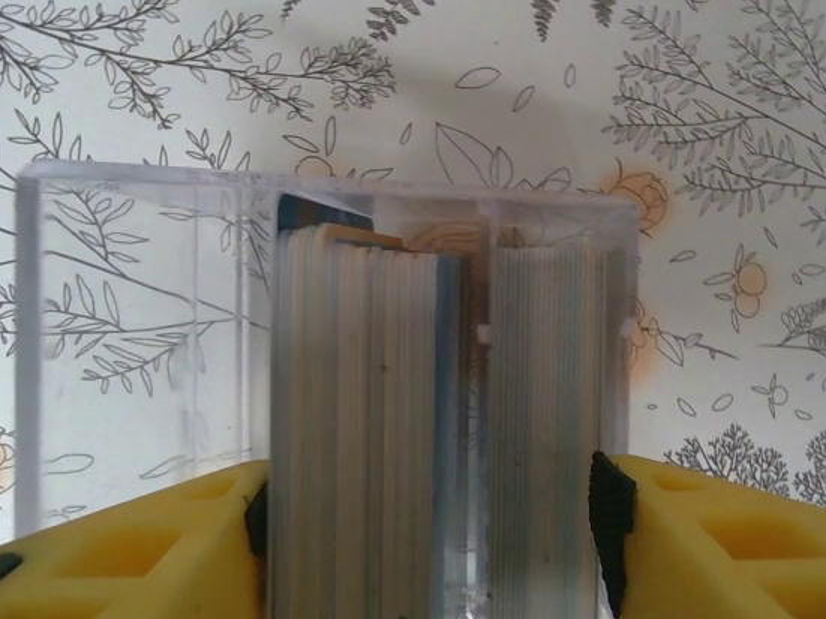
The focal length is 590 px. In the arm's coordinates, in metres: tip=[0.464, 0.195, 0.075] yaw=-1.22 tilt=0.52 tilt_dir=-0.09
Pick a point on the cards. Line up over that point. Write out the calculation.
Cards: at (365, 397)
Where the gripper would land: (443, 484)
Gap right in the image: about -0.013 m
Gap up in the image: about 0.017 m
Image right, in the arm's axes = (cos(yaw), sin(yaw)) = (cos(-1.22), sin(-1.22)) = (0.344, -0.939)
Image up, in the arm's axes = (-sin(yaw), cos(yaw)) = (0.939, 0.344)
Move = gap right * image right + gap up * image up = -0.013 * (0.344, -0.939) + 0.017 * (0.939, 0.344) = (0.011, 0.018) m
New position = tip + move = (0.464, 0.195) + (0.011, 0.018) = (0.475, 0.213) m
Distance to move = sqrt(0.011^2 + 0.018^2) = 0.021 m
Lined up before the move (within 0.02 m)? 0.021 >= 0.02, so no
